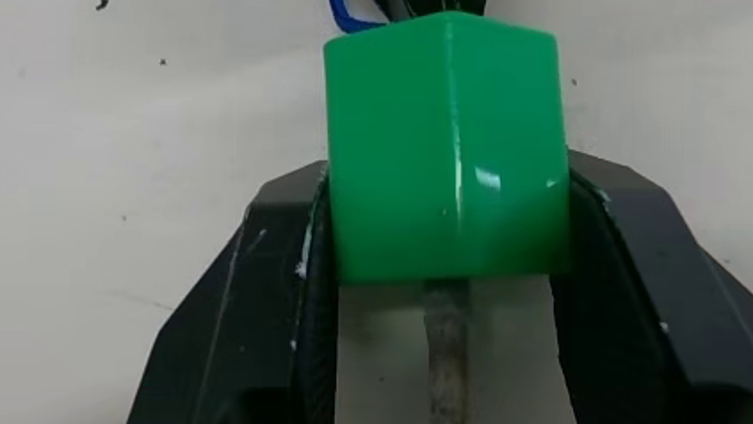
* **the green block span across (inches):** 1
